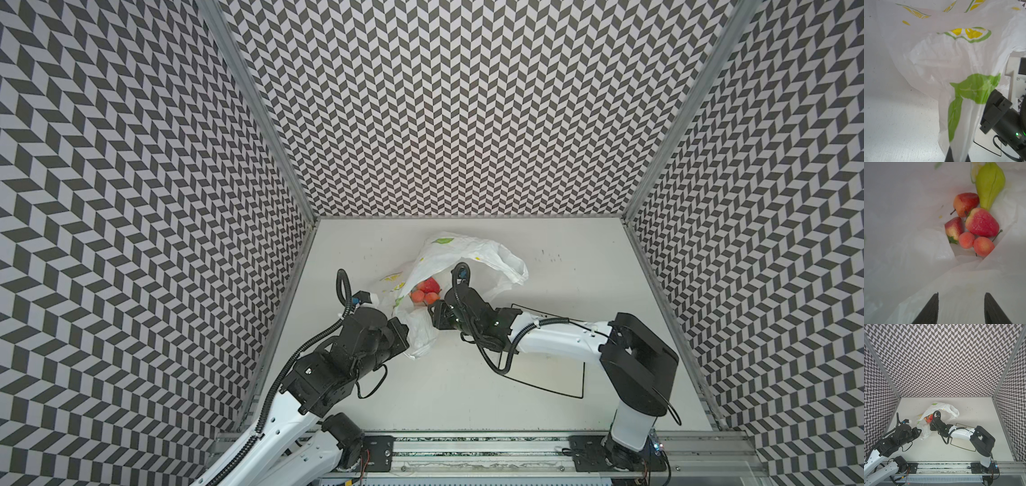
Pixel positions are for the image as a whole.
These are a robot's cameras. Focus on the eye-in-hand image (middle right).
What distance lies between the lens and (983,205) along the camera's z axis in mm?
190

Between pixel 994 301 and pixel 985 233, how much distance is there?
0.437ft

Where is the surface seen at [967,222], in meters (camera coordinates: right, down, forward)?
(0.049, -0.041, 0.191)

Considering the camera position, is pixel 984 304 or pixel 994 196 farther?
pixel 994 196

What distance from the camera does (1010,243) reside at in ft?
0.539

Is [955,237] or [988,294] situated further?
[955,237]

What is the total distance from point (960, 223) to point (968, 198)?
0.057 meters

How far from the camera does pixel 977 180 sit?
0.187 m

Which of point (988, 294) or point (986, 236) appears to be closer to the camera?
point (988, 294)

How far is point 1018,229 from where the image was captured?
16.1 cm

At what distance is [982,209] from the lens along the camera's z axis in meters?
0.177

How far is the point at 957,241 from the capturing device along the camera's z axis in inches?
8.94

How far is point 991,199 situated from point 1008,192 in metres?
0.045

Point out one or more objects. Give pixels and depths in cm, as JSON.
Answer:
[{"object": "lumpy green fruit", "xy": [990, 183], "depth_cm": 17.1}]

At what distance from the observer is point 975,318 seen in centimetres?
16.5

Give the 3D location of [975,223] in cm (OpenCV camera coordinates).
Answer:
(6.1, -3.7, 17.8)

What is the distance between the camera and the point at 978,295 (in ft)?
0.573
